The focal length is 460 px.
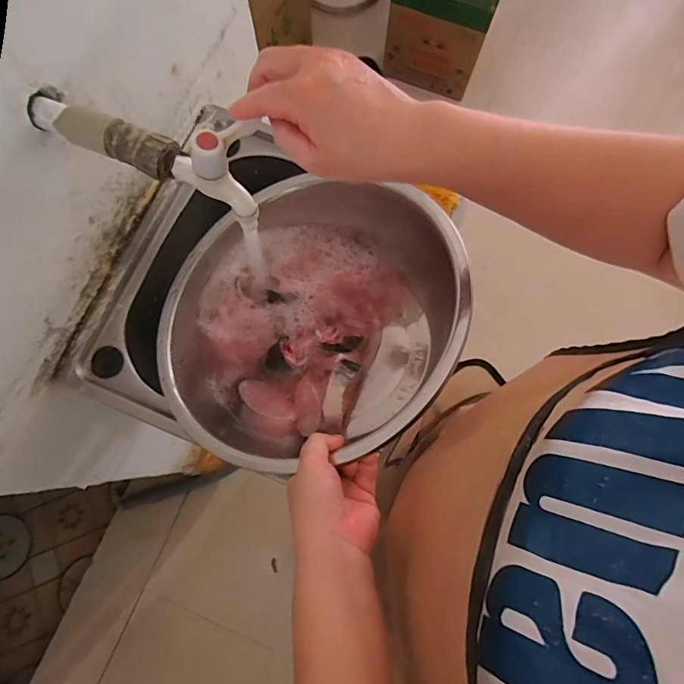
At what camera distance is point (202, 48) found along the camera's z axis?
0.58 metres

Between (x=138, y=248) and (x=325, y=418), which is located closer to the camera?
(x=325, y=418)

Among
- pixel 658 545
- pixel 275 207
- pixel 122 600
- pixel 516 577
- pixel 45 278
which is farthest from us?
pixel 122 600

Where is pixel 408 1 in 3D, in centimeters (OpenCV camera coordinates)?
(19.6, -100.4, 136.0)

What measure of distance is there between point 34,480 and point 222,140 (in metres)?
0.51

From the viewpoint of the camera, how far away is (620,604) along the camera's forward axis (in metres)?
0.16

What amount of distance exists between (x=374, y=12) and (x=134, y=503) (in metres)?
1.93

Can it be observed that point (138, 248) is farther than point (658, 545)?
Yes

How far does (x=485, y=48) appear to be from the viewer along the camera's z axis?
1836 mm

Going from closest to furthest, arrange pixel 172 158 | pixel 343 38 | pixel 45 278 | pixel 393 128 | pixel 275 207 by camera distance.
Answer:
pixel 393 128 → pixel 172 158 → pixel 45 278 → pixel 275 207 → pixel 343 38

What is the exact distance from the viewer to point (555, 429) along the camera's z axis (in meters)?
0.23

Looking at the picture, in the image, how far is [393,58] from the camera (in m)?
1.59

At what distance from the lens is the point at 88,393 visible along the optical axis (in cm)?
53.9

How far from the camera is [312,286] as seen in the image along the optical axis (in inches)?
22.17

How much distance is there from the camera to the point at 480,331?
1.45 meters

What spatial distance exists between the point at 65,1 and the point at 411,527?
1.726 feet

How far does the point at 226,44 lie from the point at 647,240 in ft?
1.93

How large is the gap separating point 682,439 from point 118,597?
4.886 ft

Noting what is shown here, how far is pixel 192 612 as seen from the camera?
126.3cm

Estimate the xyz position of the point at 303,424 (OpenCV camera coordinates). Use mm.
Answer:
(-44, 95, 531)

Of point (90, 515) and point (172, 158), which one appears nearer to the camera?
point (172, 158)

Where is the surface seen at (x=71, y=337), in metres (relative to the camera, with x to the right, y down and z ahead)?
(-0.323, -0.006, 0.550)
